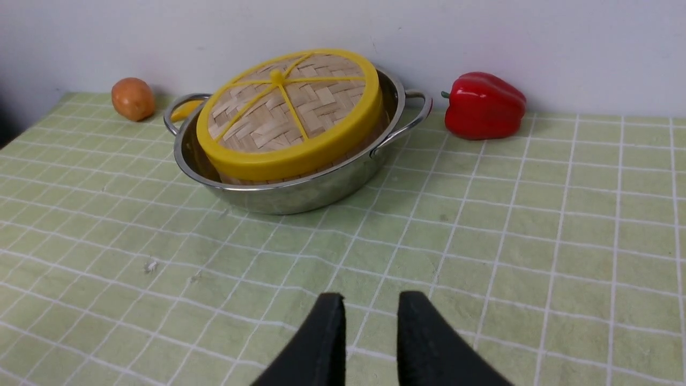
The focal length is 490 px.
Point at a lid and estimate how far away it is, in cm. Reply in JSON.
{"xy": [291, 114], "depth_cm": 52.7}
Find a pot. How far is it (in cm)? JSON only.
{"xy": [298, 196], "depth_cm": 50.3}
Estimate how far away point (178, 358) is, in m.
0.438
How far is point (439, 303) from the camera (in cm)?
42.8
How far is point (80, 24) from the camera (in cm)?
80.6
